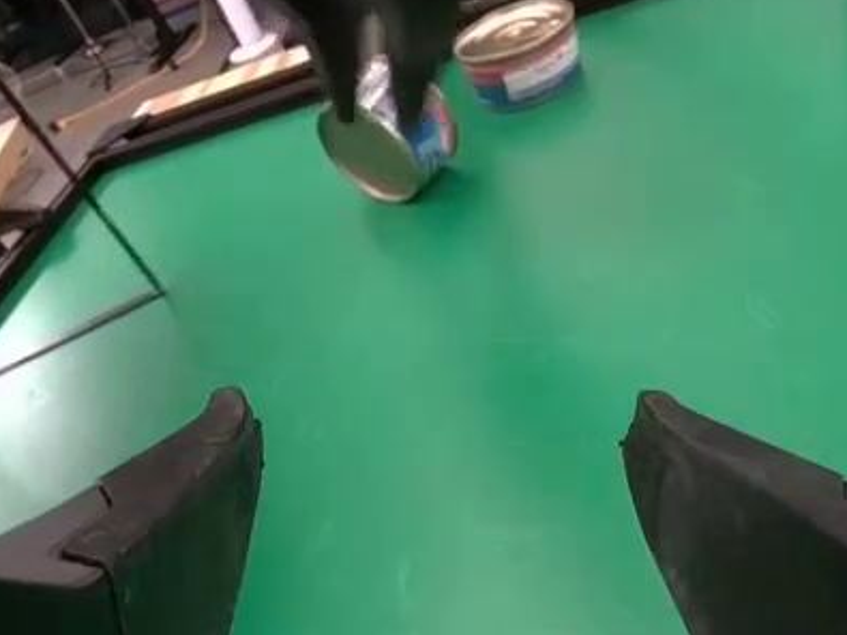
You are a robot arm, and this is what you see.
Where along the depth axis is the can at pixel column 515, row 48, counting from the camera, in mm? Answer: 471 mm.
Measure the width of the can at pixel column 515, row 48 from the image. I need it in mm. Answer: 78 mm.
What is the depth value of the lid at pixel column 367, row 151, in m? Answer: 0.433 m.
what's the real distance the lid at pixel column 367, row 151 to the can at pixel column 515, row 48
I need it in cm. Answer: 13.3 cm.
